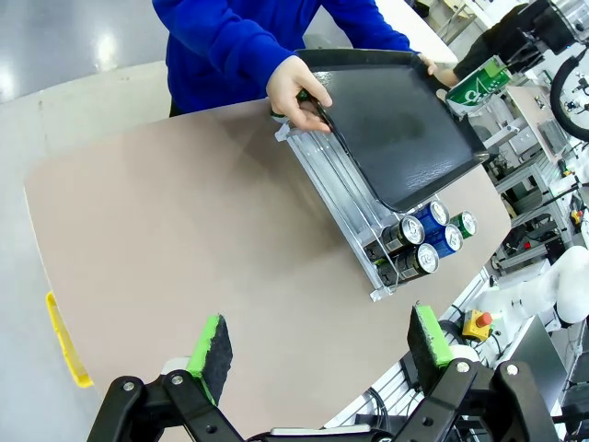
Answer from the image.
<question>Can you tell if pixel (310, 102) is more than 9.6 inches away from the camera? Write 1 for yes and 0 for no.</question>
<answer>1</answer>
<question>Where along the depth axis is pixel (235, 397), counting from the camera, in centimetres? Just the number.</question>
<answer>44.1</answer>
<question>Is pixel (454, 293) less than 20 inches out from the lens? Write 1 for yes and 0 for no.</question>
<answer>0</answer>
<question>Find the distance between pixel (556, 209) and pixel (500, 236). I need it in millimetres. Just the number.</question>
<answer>1397</answer>
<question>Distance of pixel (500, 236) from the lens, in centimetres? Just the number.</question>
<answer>90.4</answer>
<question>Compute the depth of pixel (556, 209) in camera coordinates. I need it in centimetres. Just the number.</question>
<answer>173.8</answer>
